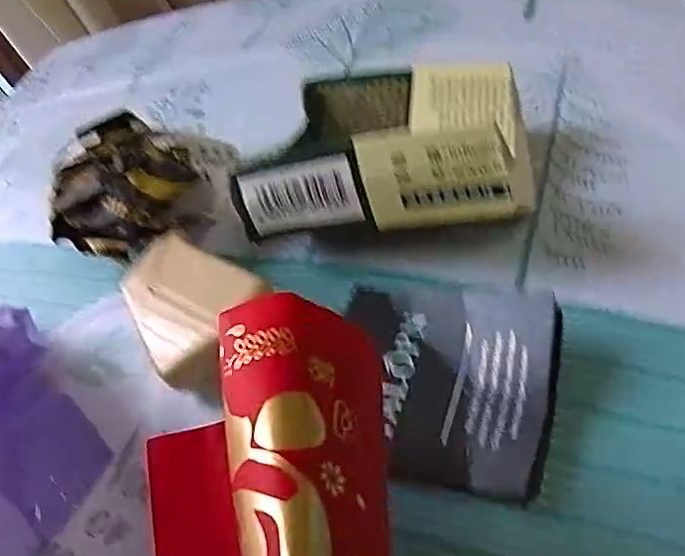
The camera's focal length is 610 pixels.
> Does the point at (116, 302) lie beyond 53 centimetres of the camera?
no
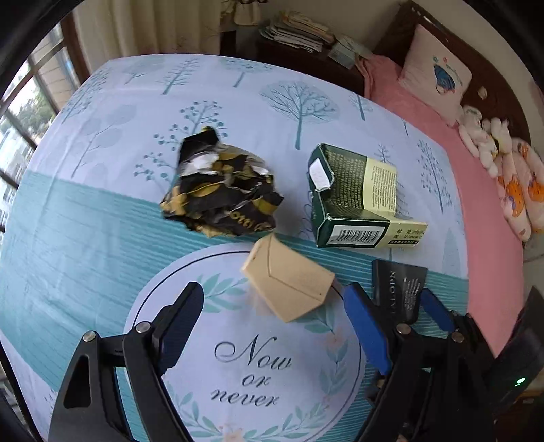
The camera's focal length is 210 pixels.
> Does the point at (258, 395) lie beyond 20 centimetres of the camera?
no
